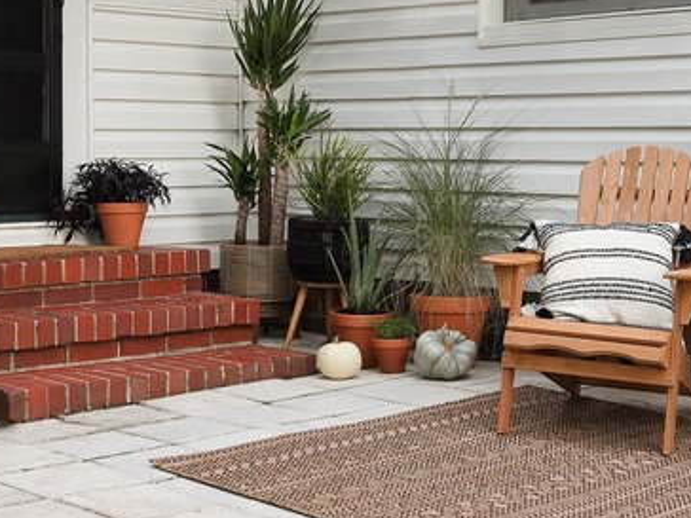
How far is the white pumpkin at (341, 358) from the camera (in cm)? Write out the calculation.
Edges: (315, 360), (362, 360)
True size ~ 19.9 cm
Size in the image = 362 - 315 = 47 px
Focal length ~ 1390 px
Distance from the camera = focal length * true size / size in the image = 1390 * 19.9 / 47 = 588.5 cm
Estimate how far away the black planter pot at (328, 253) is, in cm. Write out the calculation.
Edges: (286, 242), (369, 242)
True size ~ 37.7 cm
Size in the image = 369 - 286 = 83 px
Distance from the camera = focal length * true size / size in the image = 1390 * 37.7 / 83 = 631.4 cm
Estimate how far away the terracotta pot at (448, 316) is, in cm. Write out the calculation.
Edges: (412, 310), (489, 310)
True size ~ 33.4 cm
Size in the image = 489 - 412 = 77 px
Distance from the camera = focal length * true size / size in the image = 1390 * 33.4 / 77 = 602.9 cm
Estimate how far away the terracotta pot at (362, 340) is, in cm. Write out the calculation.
Edges: (362, 313), (362, 369)
True size ~ 24.8 cm
Size in the image = 369 - 313 = 56 px
Distance from the camera = focal length * true size / size in the image = 1390 * 24.8 / 56 = 615.6 cm
